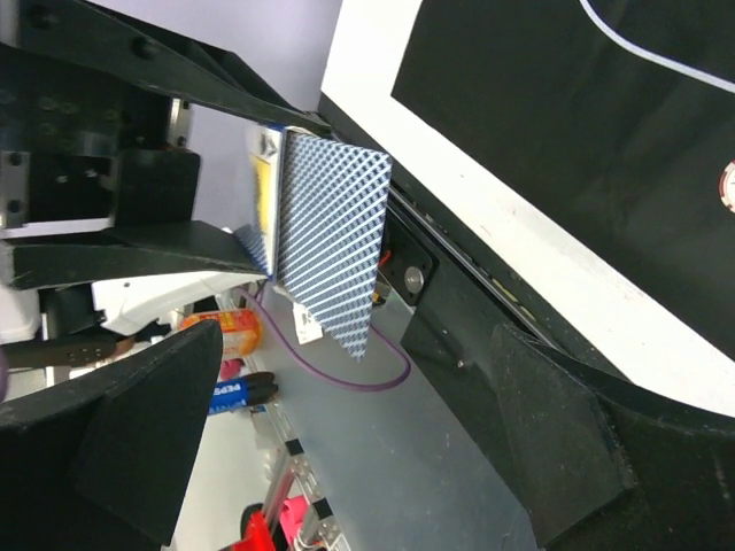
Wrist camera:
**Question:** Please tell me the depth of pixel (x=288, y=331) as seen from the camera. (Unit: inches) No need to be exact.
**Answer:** 33 inches.

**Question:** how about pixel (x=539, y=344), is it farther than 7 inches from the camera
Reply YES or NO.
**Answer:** NO.

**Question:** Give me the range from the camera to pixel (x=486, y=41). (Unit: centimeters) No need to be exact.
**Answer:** 41 centimeters.

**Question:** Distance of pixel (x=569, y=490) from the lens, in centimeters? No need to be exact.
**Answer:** 9 centimeters.

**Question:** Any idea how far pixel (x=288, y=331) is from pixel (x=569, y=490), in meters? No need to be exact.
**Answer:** 0.76 meters.

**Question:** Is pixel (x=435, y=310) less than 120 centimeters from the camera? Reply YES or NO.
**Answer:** YES.

